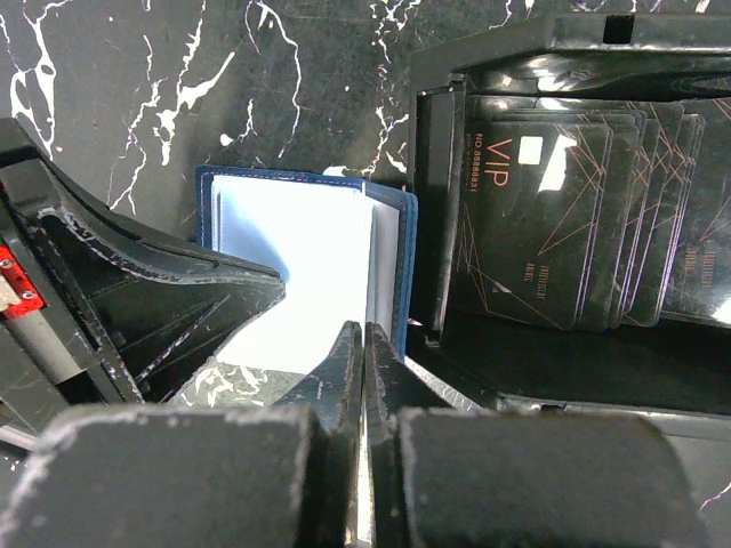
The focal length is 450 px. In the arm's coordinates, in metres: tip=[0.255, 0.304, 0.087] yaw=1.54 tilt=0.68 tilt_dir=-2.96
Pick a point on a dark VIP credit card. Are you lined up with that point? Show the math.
Dark VIP credit card: at (533, 176)
Where the gripper would land if it went straight down: (390, 292)
Gap right in the image ~ 0.061 m
Gap up in the image ~ 0.052 m
Image right, in the arm's axes = (cos(yaw), sin(yaw)) = (cos(1.54), sin(1.54)) = (0.031, 1.000)
Image up, in the arm's axes = (-sin(yaw), cos(yaw)) = (-1.000, 0.031)
Move = gap right * image right + gap up * image up = 0.061 * (0.031, 1.000) + 0.052 * (-1.000, 0.031) = (-0.050, 0.063) m
Target = tip + move = (0.255, 0.304) + (-0.050, 0.063) = (0.205, 0.367) m
Distance to move = sqrt((-0.050)**2 + 0.063**2) = 0.080 m
Lined up (within 0.02 m)? 0.080 >= 0.02, so no
